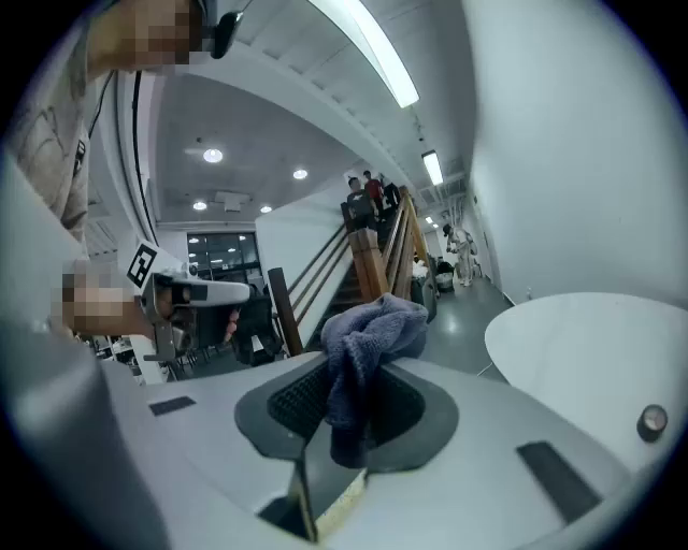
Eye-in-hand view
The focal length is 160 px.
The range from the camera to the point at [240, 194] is 567.6cm.
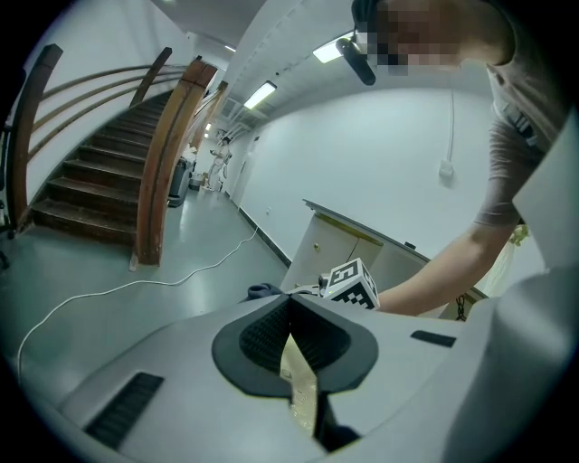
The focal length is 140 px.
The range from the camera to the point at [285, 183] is 179.1cm.
